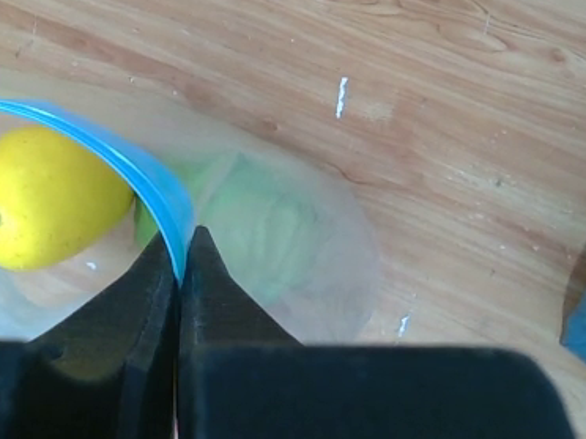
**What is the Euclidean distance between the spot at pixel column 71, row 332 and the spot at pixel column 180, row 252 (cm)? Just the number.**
4

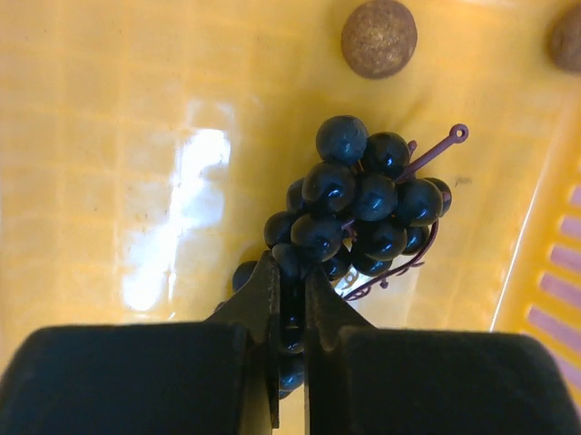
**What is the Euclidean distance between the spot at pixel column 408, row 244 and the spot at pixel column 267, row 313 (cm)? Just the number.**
8

